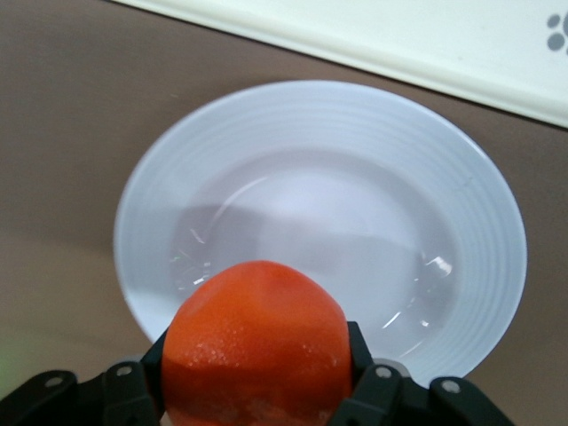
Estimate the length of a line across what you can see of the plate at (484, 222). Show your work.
Physical span ≈ 20.6 cm
Edge pixels: (124, 191), (526, 257)
Span in pixels = √((526 - 124)² + (257 - 191)²) = 407 px
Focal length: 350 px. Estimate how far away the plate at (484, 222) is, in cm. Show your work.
Depth = focal length · physical span / span in pixels = 350 · 20.6 / 407 = 17.7 cm
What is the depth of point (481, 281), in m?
0.18
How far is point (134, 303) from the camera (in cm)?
20.5
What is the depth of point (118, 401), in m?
0.09
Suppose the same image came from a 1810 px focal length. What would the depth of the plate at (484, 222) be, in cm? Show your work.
Depth = focal length · physical span / span in pixels = 1810 · 20.6 / 407 = 91.6 cm
